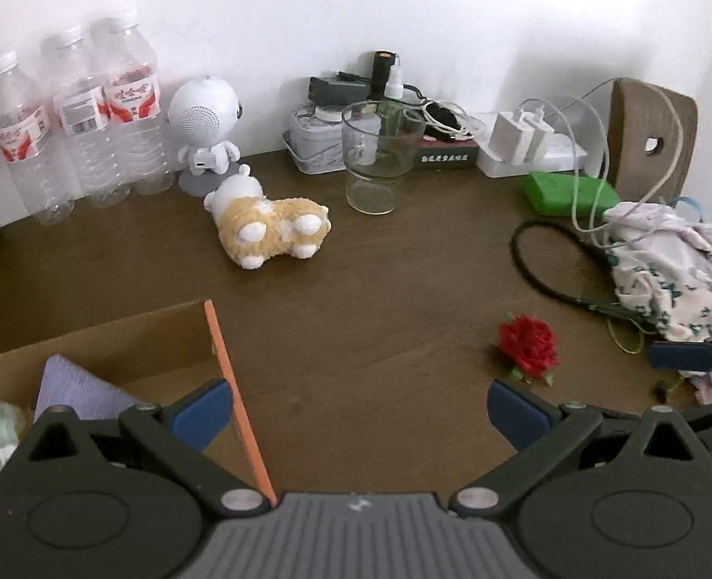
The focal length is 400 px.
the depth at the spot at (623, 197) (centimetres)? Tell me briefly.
Looks like 57.8 cm.
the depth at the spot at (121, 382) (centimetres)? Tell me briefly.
Looks like 28.8 cm.
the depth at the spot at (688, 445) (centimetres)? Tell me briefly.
Looks like 6.1 cm.
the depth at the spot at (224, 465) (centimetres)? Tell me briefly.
Looks like 26.3 cm.
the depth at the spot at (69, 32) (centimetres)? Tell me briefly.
Looks like 26.9 cm.
